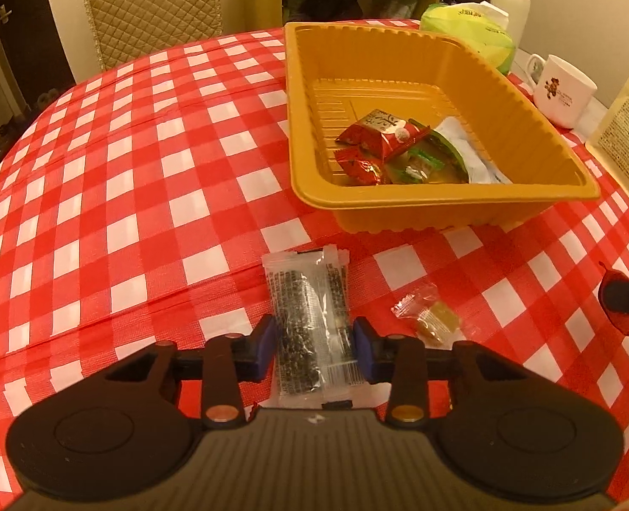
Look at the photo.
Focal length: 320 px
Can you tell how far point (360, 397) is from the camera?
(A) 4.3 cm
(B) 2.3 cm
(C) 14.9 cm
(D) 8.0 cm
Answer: C
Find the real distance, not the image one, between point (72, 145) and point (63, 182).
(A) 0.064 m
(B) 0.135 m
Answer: A
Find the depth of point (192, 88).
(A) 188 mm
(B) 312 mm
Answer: B
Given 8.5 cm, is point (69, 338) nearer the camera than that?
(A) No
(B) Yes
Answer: A
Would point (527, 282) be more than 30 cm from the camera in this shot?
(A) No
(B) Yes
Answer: A
